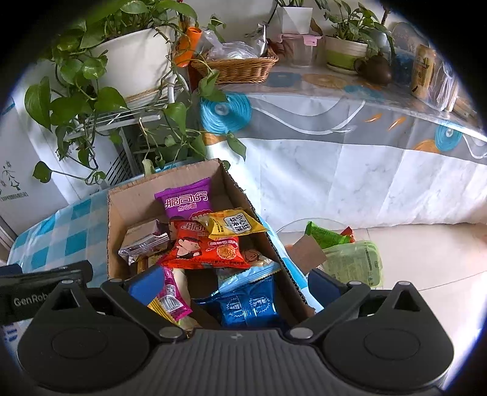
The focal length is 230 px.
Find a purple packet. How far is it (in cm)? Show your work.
Location: (188, 203)
Edges: (164, 208), (210, 195)
Apparent size = √((210 - 164)² + (208 - 195)²) = 48 px
Real size ≈ 7.3 cm
Distance = focal length · real size / apparent size = 230 · 7.3 / 48 = 35.0 cm
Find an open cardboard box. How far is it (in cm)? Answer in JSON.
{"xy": [121, 198], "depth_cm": 32.4}
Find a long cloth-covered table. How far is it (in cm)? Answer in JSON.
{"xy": [335, 152], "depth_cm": 46.9}
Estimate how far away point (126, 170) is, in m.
0.716
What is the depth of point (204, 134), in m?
0.435
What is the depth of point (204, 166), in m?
0.352
